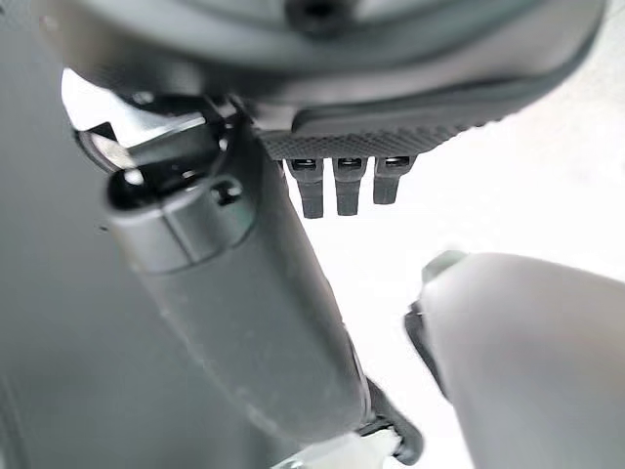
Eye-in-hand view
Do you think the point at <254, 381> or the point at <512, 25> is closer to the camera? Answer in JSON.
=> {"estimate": "point at <512, 25>"}
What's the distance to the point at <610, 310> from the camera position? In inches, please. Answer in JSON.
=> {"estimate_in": 3.5}
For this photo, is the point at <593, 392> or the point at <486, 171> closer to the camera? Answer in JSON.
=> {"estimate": "point at <593, 392>"}
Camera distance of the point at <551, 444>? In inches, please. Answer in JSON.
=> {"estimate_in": 2.6}
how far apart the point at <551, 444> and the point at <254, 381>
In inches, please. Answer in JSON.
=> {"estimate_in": 2.8}
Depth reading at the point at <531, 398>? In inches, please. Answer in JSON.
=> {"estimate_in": 3.0}
